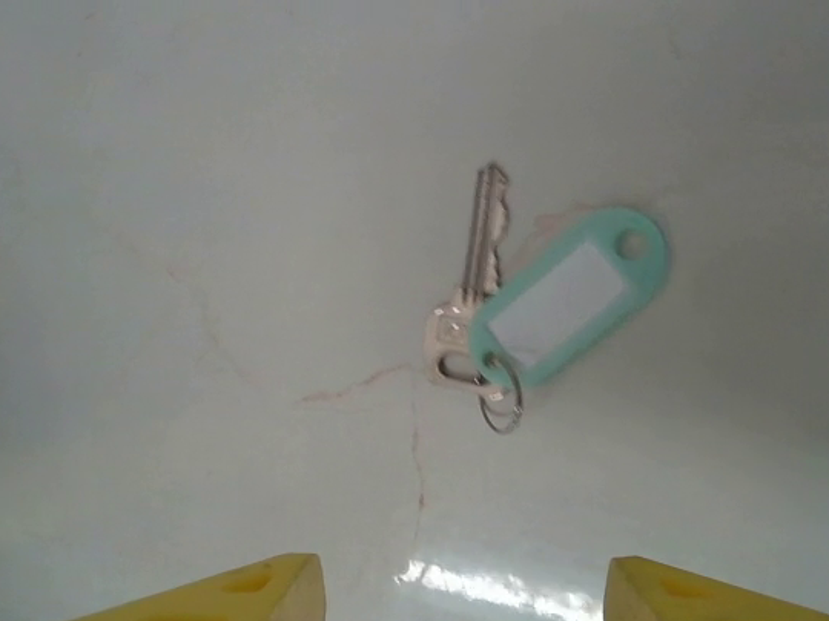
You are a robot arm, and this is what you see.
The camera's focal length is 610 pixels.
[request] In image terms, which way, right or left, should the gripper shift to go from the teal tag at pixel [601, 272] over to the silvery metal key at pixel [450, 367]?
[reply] left
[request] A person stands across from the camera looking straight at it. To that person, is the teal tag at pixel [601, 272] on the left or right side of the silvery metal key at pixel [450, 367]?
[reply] left
